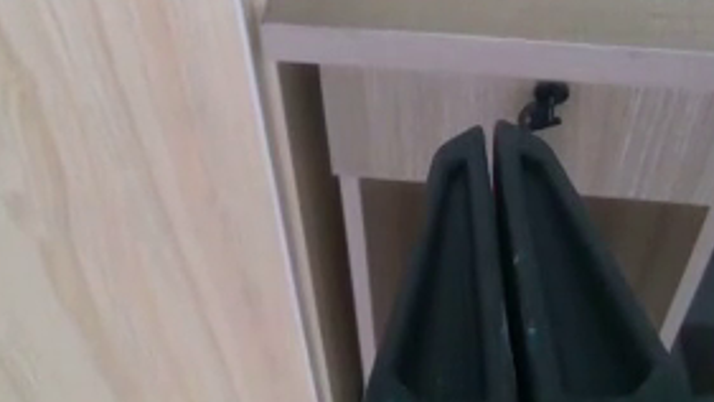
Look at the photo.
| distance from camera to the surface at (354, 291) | 78.8 cm |
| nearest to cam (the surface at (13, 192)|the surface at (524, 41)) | the surface at (524, 41) |
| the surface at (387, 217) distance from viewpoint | 68.9 cm |
